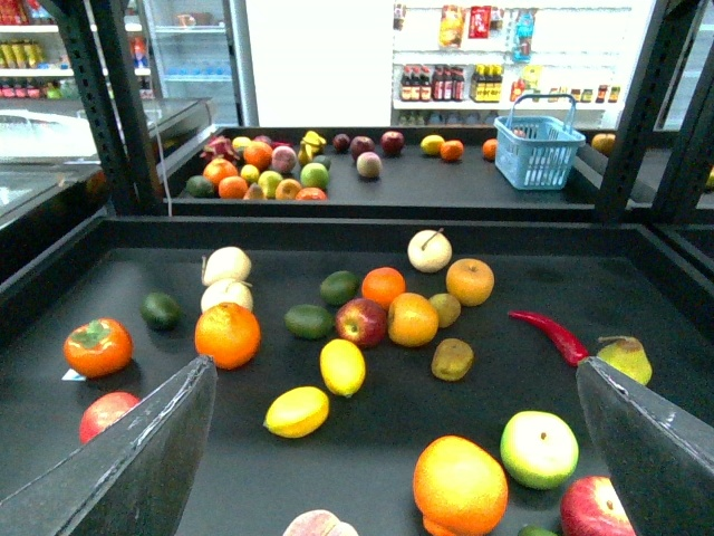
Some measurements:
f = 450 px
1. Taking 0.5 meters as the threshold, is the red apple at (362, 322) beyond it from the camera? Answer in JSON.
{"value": true}
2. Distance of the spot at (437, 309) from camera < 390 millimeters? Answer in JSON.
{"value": false}
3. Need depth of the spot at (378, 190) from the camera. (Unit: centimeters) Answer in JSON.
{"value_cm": 147.4}
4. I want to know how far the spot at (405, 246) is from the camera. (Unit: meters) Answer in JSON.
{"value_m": 1.031}
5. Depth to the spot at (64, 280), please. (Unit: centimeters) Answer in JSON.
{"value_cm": 87.1}
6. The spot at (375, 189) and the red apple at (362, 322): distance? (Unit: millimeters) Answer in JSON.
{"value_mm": 863}
